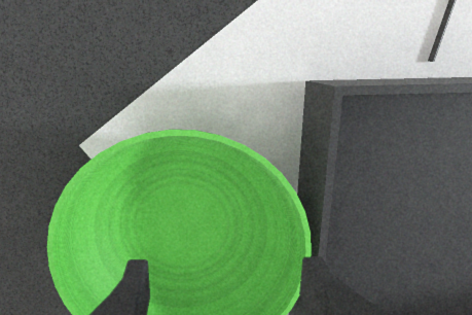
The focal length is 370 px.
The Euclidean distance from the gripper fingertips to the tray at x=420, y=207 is 18.8cm.
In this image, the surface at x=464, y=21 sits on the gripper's right.
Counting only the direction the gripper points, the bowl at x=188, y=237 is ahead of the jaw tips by 11.8cm.
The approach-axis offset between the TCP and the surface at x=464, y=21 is 12.5cm.
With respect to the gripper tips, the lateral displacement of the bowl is 1.4cm left.
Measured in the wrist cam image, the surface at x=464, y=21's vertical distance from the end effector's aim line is 8.9cm up.
